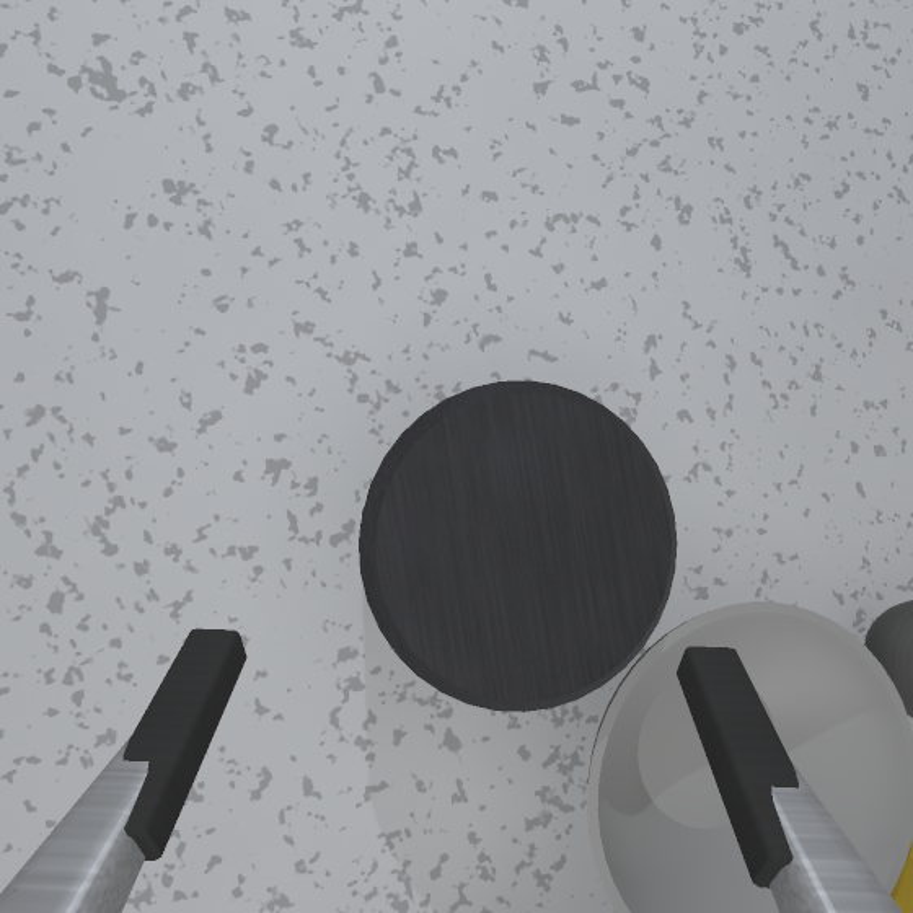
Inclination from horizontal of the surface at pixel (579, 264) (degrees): 0
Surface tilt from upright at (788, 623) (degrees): 35
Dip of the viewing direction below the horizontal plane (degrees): 80
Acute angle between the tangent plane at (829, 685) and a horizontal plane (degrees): 43
